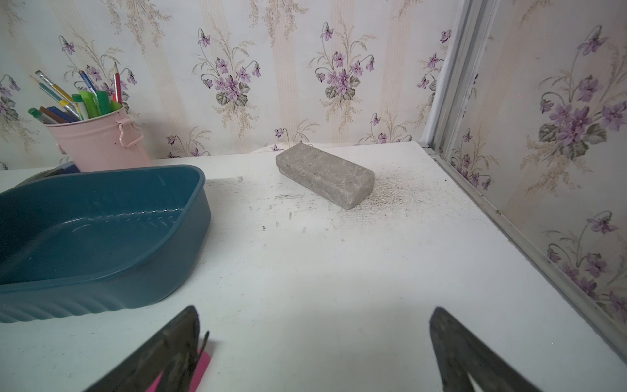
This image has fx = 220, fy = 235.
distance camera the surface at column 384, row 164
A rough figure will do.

I'd say 41 cm.

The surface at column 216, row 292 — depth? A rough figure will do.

Maybe 22 cm.

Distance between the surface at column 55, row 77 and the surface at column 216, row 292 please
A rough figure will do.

Close to 53 cm.

